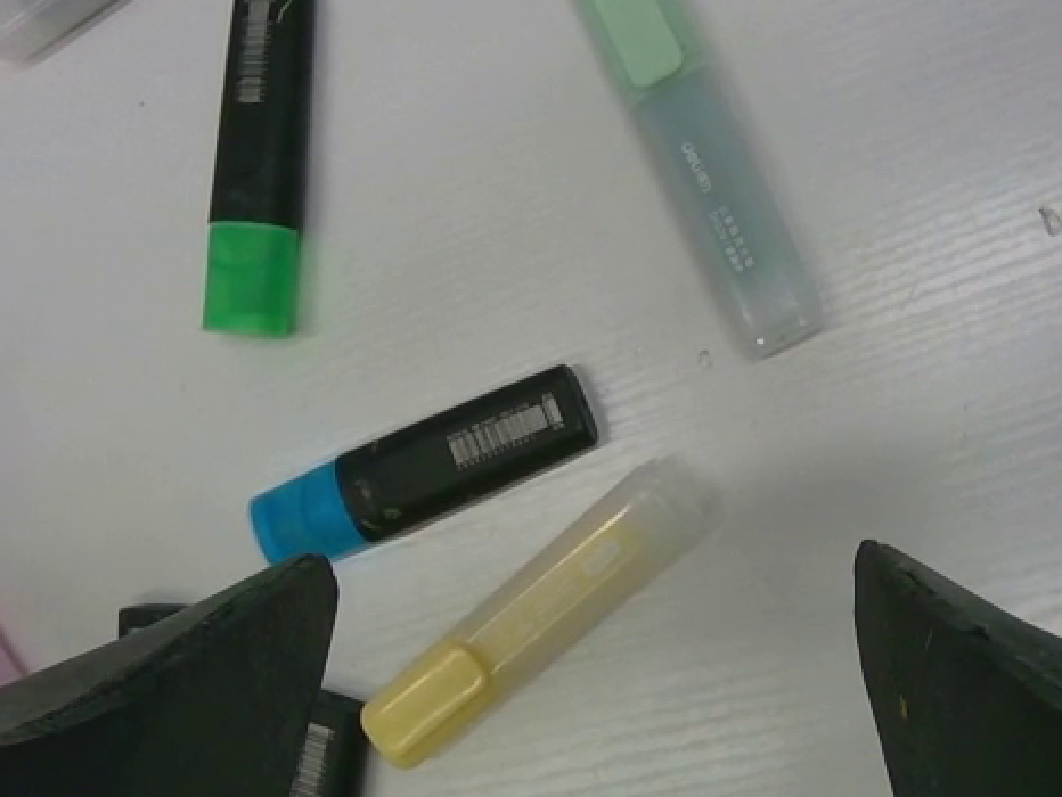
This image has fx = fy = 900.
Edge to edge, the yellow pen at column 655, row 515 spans 0.024 m.
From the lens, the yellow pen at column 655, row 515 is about 0.239 m away.
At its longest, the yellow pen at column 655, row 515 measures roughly 0.118 m.
